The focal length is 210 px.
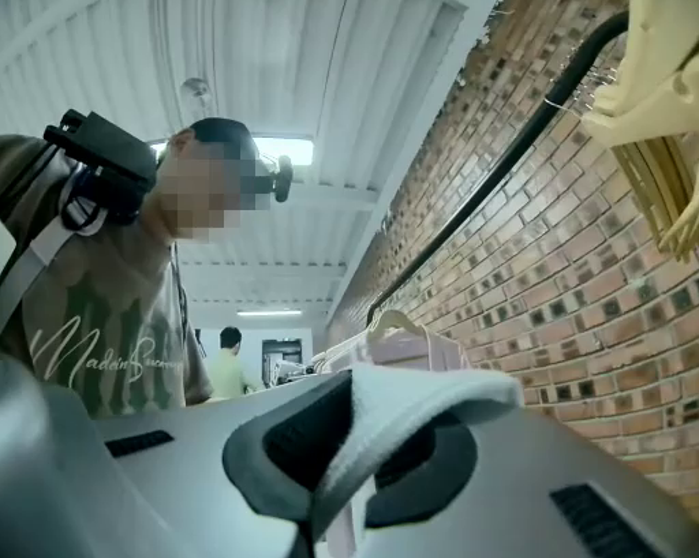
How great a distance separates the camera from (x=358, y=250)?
2.35m

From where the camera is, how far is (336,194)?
1832 millimetres

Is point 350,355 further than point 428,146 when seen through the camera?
No

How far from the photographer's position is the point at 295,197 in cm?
172.2

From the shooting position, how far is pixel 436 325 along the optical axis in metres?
1.03

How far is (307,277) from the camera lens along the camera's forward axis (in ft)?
10.21

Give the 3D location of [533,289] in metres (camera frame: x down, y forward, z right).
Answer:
(0.041, 0.525, 0.581)

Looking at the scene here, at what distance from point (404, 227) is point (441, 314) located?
64.2 centimetres

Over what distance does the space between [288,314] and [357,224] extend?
2.28 metres

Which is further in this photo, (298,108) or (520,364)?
(298,108)

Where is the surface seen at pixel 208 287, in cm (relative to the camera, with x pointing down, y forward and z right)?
(16.5, 324.4, -249.1)

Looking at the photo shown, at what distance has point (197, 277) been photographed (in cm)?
286.9

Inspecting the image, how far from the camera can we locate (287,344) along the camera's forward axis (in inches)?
168.99

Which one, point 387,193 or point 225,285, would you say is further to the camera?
point 225,285

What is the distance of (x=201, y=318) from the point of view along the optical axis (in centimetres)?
368.4

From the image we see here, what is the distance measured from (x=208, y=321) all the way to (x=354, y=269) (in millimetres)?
3388

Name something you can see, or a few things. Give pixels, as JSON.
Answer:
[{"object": "ceiling", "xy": [254, 56]}]

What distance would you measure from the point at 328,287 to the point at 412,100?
3.05m
